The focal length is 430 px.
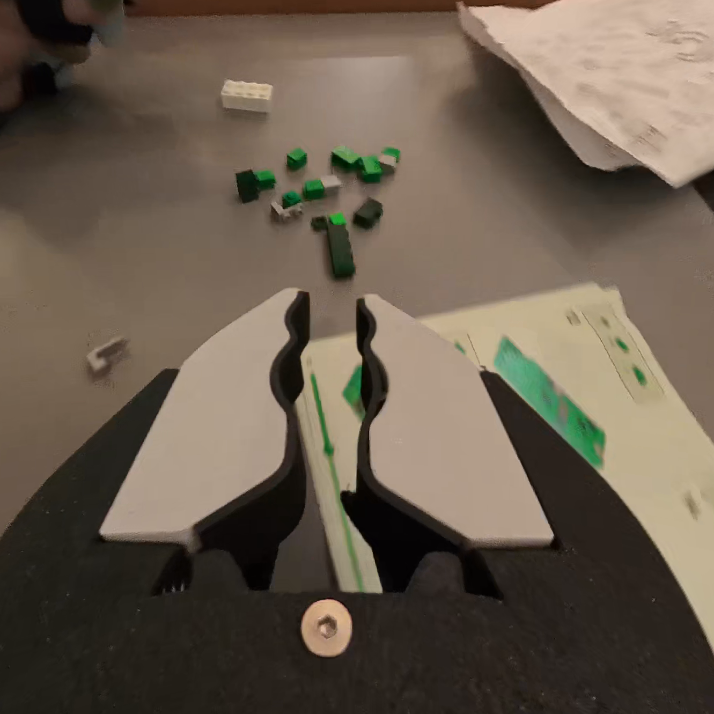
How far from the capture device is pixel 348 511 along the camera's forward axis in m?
0.18

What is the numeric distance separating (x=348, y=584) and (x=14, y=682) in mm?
134

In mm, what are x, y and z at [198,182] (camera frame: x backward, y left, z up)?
(-249, 97, 107)

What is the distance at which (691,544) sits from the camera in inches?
7.18

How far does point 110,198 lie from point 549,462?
0.858ft

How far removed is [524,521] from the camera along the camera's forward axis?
0.07m

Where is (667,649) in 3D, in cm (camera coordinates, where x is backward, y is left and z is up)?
(-5.6, -3.6, -3.4)

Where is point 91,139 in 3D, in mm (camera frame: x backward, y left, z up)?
(-254, 169, 139)

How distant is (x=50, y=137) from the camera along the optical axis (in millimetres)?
251

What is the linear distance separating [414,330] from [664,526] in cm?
15.2

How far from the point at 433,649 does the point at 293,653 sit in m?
0.02

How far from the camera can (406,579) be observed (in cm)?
16.7

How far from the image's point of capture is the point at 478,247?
25.0 cm

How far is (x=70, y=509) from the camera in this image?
65 mm

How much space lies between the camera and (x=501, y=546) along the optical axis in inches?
2.59

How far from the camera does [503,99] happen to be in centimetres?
31.5
